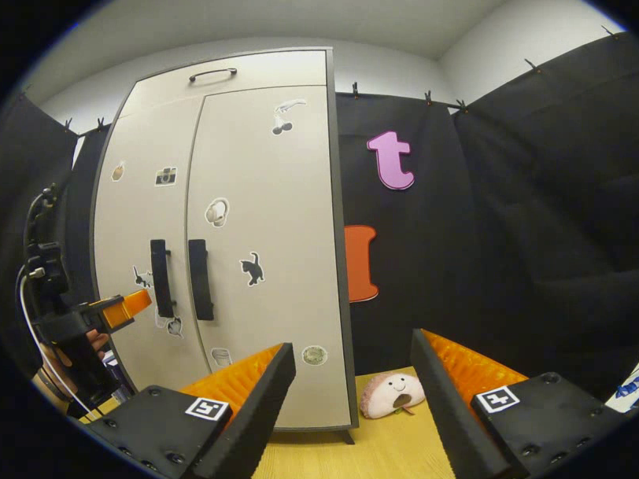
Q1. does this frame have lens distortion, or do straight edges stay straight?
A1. Strong fisheye distortion

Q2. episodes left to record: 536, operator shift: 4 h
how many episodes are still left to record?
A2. There are 536 episodes left to record.

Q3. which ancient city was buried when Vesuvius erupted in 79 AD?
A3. Pompeii was buried by the eruption, along with nearby Herculaneum.

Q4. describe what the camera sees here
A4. A wide-angle view of a pale cabinet covered in stickers, with black sheets hung on the walls, a smiling plush on the yellow floor, and black and orange gripper parts in the foreground.

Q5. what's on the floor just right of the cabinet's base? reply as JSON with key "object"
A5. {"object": "plush toy with a smiley face"}

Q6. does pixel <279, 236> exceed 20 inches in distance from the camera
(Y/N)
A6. N

